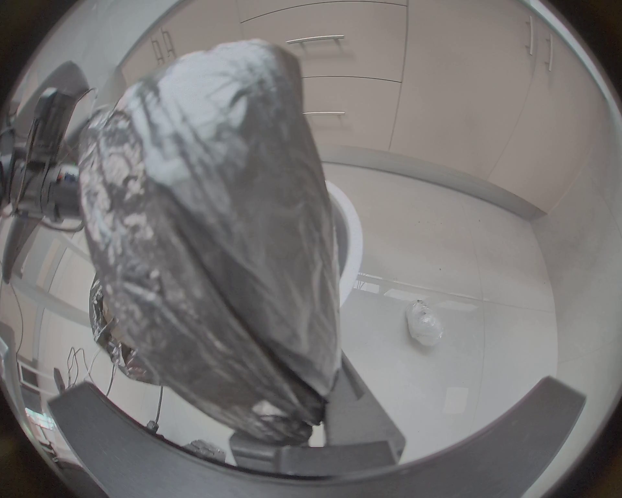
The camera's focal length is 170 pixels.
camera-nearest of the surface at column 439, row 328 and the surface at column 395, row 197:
The surface at column 439, row 328.
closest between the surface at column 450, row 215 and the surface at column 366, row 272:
The surface at column 366, row 272.
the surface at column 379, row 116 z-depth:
0.397 metres.
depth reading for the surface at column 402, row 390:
0.246 metres.
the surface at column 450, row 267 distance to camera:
0.372 metres.
